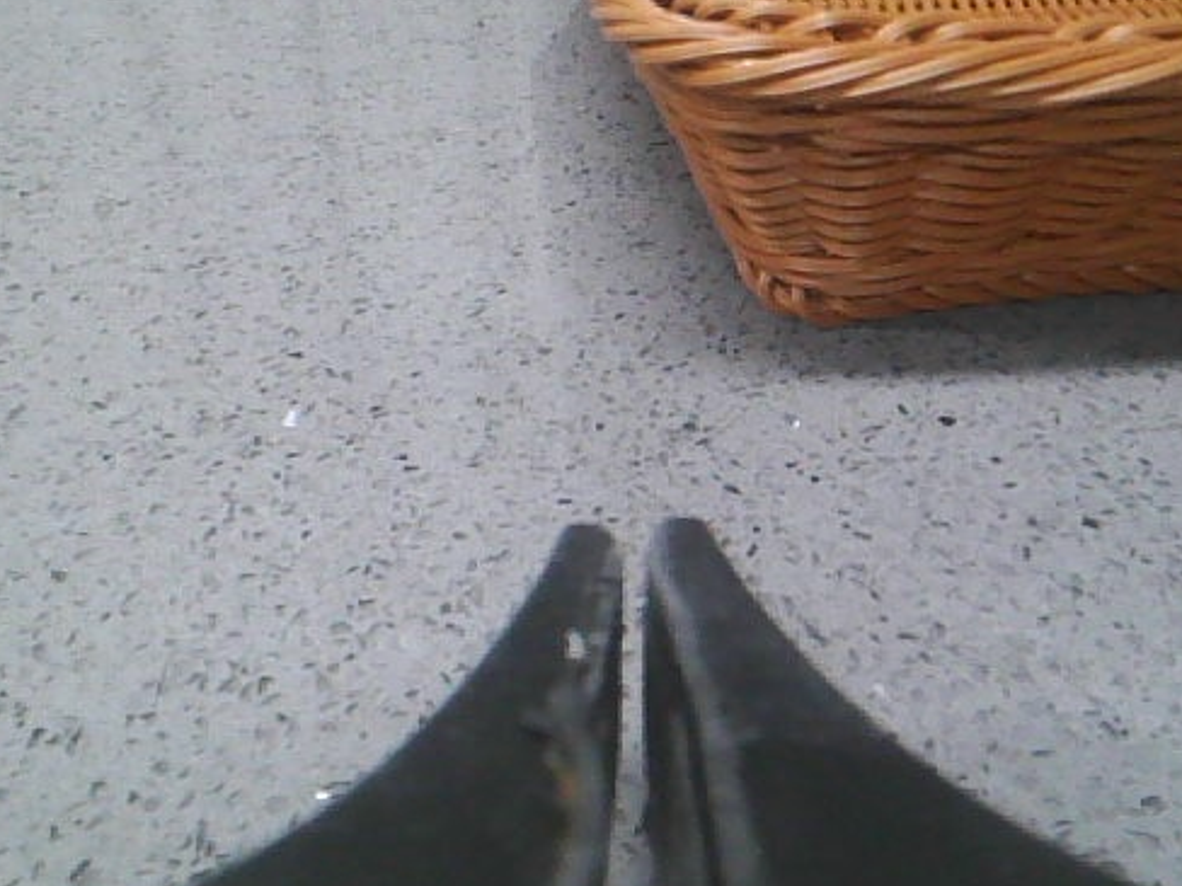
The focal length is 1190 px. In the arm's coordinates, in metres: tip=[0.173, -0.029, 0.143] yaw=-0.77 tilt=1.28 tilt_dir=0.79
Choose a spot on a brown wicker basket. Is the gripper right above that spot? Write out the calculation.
Brown wicker basket: pixel (972, 47)
Going straight down, the gripper lands at: (608, 870)
Error right in the picture ≈ 0.047 m
Error up in the picture ≈ 0.085 m
Picture right, in the arm's axes = (cos(yaw), sin(yaw)) = (cos(-0.77), sin(-0.77)) = (0.718, -0.696)
Picture up, in the arm's axes = (-sin(yaw), cos(yaw)) = (0.696, 0.718)
Move = error right × picture right + error up × picture up = 0.047 × (0.718, -0.696) + 0.085 × (0.696, 0.718) = (0.093, 0.028) m
Goal = tip + move = (0.173, -0.029) + (0.093, 0.028) = (0.266, -0.001) m
Length of the move = √(0.093² + 0.028²) = 0.097 m
Lined up (within 0.02 m)? 0.097 ≥ 0.02, so no
